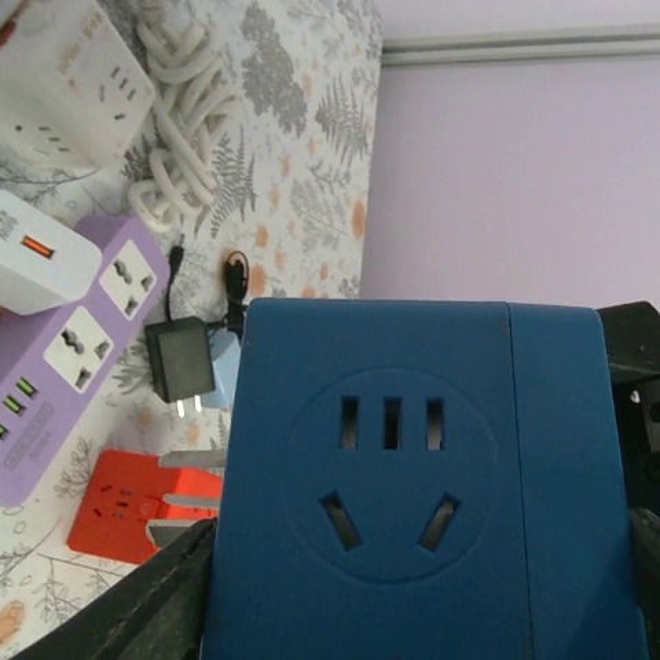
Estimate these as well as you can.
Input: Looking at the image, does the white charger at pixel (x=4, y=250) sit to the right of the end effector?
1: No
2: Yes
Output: 1
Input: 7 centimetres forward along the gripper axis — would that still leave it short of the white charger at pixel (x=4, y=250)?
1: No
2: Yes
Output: 2
